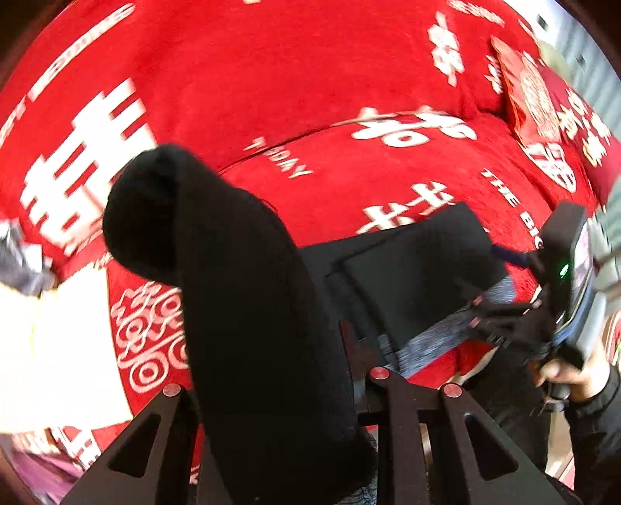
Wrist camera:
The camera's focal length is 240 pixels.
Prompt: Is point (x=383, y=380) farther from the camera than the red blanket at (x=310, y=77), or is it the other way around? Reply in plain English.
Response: the red blanket at (x=310, y=77)

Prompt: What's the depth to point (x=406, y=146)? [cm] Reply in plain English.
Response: About 44.9 cm.

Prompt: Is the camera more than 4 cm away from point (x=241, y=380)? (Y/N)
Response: Y.

